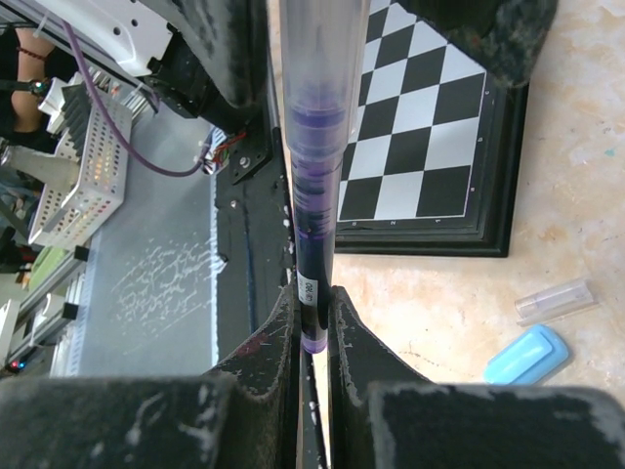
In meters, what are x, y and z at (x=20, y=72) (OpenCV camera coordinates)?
(-0.932, -0.517, 1.381)

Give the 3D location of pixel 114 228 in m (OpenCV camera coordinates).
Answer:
(-0.354, -0.011, 0.770)

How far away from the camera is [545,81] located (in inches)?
11.57

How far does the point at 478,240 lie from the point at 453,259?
1.94 inches

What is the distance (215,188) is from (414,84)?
0.319m

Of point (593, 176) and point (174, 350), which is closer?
point (593, 176)

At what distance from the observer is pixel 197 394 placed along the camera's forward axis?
3.4 cm

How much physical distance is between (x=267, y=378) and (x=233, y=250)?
16.46 inches

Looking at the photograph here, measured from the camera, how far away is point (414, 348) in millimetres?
294

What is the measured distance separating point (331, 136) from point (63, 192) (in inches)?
38.49

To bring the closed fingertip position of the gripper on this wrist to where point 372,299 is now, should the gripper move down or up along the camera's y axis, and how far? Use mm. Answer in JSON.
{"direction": "down", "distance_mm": 30}

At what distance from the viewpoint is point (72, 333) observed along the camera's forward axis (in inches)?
28.87

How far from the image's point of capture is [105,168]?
2.603 feet

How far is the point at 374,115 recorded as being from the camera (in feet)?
1.146

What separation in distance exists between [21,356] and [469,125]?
908mm

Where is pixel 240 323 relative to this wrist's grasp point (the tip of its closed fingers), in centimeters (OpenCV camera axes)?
(-7.4, 6.9, 28.0)

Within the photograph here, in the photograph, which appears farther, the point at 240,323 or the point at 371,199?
the point at 240,323

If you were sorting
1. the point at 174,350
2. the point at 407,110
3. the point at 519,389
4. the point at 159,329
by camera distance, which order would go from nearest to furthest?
the point at 519,389 → the point at 407,110 → the point at 174,350 → the point at 159,329

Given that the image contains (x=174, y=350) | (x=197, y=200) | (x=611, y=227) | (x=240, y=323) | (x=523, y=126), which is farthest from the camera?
(x=197, y=200)

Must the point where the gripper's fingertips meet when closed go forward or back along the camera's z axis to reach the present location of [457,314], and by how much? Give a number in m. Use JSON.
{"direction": "forward", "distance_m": 0.131}

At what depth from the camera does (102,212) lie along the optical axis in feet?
2.604

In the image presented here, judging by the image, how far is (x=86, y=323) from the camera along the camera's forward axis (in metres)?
0.707

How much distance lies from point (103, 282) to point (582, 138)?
2.324ft

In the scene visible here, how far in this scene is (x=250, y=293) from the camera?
17.21 inches

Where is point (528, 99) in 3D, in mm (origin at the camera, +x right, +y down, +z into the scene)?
(157, -98, 298)

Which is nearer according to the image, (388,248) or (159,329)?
(388,248)

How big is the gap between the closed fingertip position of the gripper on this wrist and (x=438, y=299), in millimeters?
171
